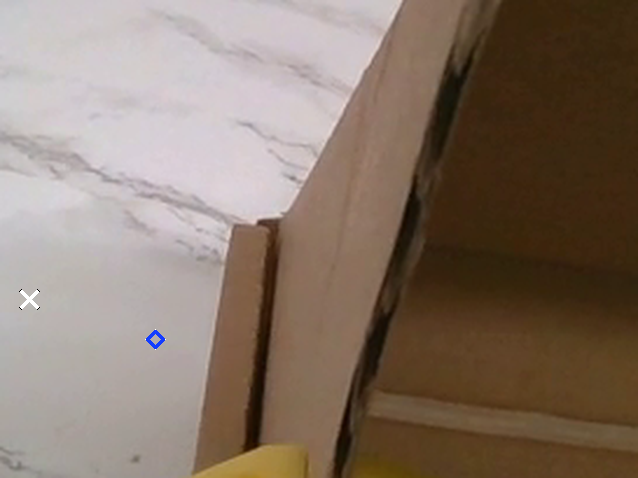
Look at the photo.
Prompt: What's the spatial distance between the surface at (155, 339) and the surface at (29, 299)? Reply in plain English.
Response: Just about 3.4 cm.

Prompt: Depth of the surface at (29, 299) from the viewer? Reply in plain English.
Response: Close to 23.3 cm.

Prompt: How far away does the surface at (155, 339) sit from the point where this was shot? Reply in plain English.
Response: The camera is 23.1 cm from the surface at (155, 339).

